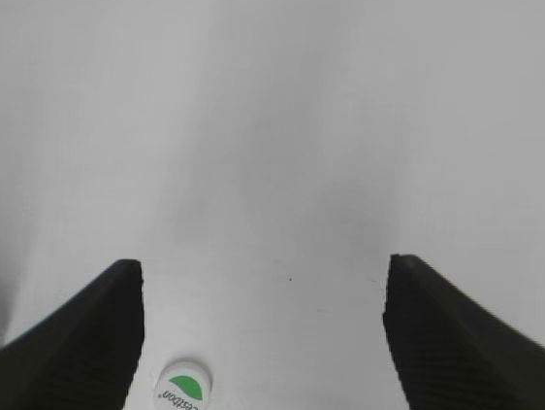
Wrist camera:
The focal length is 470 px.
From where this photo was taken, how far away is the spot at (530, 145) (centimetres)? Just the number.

30.4

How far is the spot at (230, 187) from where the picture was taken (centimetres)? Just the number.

28.4

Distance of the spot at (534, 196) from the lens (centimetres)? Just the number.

30.2

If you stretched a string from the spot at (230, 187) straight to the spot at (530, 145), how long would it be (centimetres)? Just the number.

19.3

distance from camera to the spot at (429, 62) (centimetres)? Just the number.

30.1

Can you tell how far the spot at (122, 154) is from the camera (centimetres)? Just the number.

28.0

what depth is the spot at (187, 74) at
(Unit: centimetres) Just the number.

28.6

